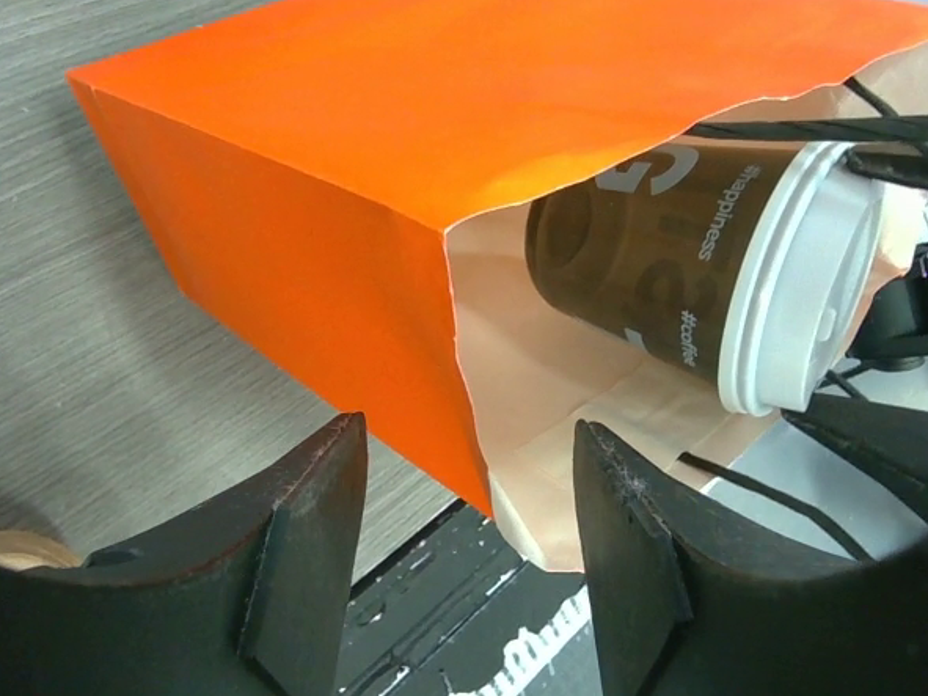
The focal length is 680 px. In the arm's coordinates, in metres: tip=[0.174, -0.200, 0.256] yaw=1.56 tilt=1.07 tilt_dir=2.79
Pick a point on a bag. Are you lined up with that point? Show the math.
Bag: pixel (398, 151)
Going straight down, the gripper lands at: (233, 418)
Error right in the image ≈ -0.010 m (measured in the arm's xy plane; from this camera angle, the point appears right of the landing spot)
Error up in the image ≈ 0.066 m
Image right, in the arm's axes = (cos(yaw), sin(yaw)) = (cos(1.56), sin(1.56)) = (0.011, 1.000)
Image up, in the arm's axes = (-sin(yaw), cos(yaw)) = (-1.000, 0.011)
Move = error right · image right + error up · image up = -0.010 · (0.011, 1.000) + 0.066 · (-1.000, 0.011) = (-0.066, -0.009) m
Target = tip + move = (0.174, -0.200) + (-0.066, -0.009) = (0.108, -0.209) m
Distance to move = √((-0.066)² + (-0.009)²) = 0.067 m
Lined up (within 0.02 m)? 0.067 ≥ 0.02, so no
